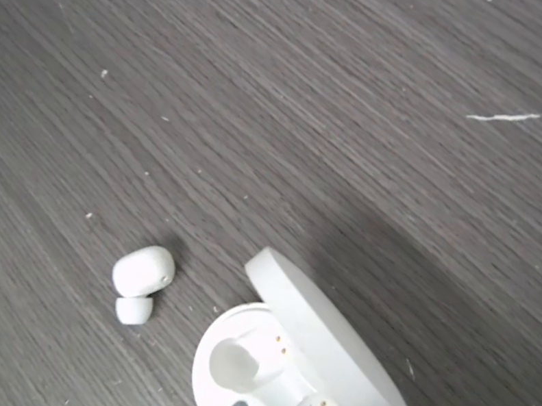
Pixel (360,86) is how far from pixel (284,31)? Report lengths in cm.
3.9 cm
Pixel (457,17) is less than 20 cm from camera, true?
yes
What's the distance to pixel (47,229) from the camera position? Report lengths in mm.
191 mm
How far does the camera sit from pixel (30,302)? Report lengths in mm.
185 mm
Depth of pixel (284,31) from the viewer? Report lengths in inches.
7.4 in
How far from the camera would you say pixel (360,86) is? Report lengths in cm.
17.3 cm
